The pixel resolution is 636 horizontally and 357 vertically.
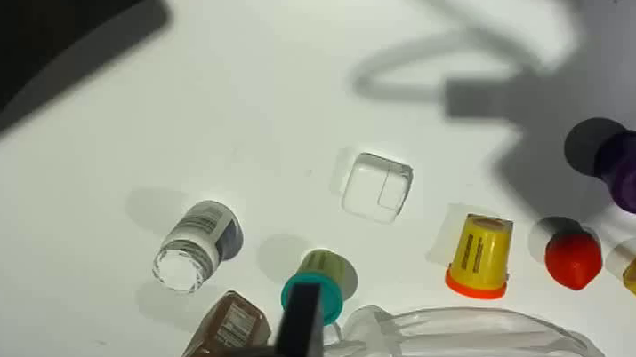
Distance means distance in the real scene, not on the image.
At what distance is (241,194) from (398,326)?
0.592ft

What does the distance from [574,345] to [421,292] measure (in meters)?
0.14

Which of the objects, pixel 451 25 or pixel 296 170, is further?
pixel 296 170

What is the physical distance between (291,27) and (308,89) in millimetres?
48

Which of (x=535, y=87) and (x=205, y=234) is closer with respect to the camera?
(x=535, y=87)

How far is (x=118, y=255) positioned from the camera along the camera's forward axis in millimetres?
612

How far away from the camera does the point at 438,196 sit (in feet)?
1.74

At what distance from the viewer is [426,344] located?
54.9cm

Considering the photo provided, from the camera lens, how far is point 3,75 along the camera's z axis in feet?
4.61

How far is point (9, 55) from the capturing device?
138.6cm

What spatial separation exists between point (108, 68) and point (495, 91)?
1.008 ft

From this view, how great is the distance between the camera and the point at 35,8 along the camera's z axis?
4.398 ft

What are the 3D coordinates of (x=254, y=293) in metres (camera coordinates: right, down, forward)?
(-0.057, 0.106, 0.601)

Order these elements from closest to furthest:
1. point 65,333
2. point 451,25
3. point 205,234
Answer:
point 451,25
point 205,234
point 65,333

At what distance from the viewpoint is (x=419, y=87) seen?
50.2cm

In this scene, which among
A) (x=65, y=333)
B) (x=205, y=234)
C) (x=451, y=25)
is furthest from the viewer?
(x=65, y=333)

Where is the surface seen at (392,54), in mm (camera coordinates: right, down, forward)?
(57, -94, 497)

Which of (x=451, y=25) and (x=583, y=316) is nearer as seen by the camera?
(x=451, y=25)

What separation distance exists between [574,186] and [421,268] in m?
0.15

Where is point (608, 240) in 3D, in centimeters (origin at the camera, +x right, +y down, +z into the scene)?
(24.0, 5.1, 51.7)

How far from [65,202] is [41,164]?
0.04 metres

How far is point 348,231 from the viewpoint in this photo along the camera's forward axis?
0.56 meters

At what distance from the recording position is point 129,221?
596mm
